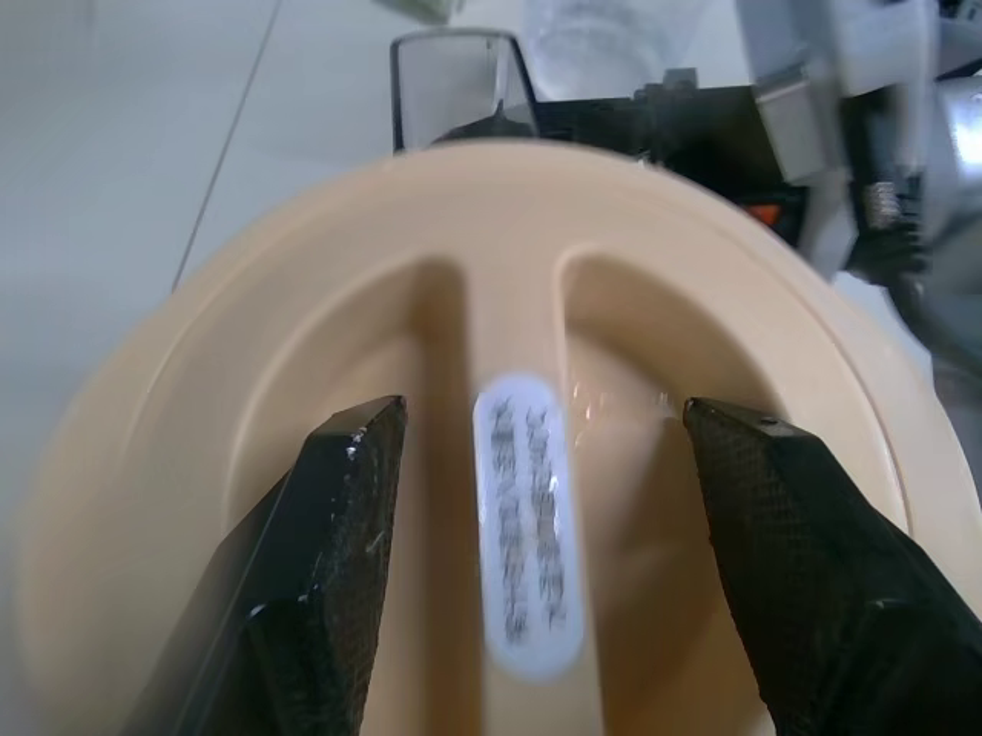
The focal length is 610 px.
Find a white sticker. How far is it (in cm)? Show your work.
Pixel: (530, 566)
Endpoints: (512, 374), (538, 681)
Span in pixels = sqrt((538 - 512)^2 + (681 - 374)^2) = 308 px
Actual span: about 4.0 cm
Depth = focal length * actual span / span in pixels = 610 * 4.0 / 308 = 7.9 cm
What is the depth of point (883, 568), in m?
0.061
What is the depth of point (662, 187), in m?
0.109
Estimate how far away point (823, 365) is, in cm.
10.3
